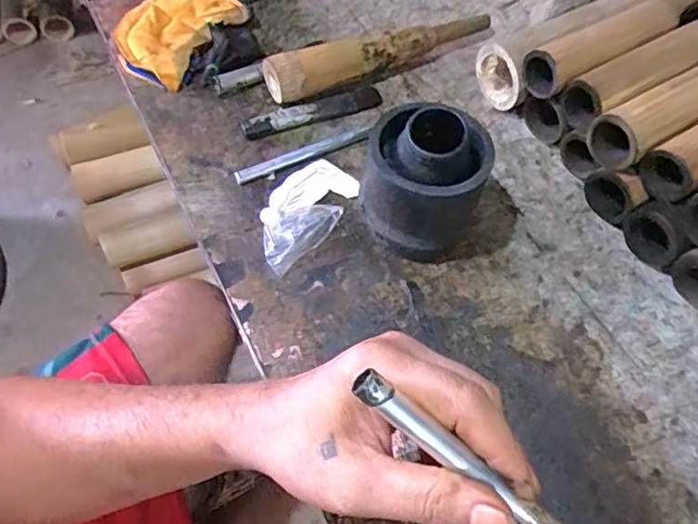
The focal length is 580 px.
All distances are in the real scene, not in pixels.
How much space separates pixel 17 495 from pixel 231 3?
0.560 meters

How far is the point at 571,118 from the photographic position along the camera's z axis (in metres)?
0.591

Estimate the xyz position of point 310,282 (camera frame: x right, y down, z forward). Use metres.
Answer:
(-0.035, 0.018, 0.524)

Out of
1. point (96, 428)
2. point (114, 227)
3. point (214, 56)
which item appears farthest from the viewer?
point (114, 227)

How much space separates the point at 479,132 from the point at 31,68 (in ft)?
3.913

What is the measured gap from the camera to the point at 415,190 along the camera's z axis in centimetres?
46.9

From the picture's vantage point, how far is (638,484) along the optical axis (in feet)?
1.493

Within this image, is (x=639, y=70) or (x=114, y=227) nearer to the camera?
(x=639, y=70)

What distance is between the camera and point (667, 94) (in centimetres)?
54.4

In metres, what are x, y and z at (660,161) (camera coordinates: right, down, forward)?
(0.280, -0.090, 0.526)

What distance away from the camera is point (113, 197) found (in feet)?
3.420

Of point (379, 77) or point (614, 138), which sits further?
point (379, 77)

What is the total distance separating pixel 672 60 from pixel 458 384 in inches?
19.68

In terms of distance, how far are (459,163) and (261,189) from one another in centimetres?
20.1

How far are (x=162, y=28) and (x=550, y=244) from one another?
1.583ft

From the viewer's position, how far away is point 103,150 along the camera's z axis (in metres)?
1.103

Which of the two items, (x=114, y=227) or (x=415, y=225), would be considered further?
(x=114, y=227)

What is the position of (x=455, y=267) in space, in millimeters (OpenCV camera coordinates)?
(99, 5, 545)

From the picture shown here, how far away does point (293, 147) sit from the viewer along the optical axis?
0.601 meters

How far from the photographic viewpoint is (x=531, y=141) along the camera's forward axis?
636 millimetres

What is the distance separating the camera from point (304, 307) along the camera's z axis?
51.0 cm

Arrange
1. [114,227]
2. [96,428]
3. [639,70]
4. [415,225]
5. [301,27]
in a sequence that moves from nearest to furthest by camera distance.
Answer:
[96,428]
[415,225]
[639,70]
[301,27]
[114,227]

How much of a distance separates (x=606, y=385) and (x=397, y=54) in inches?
15.79
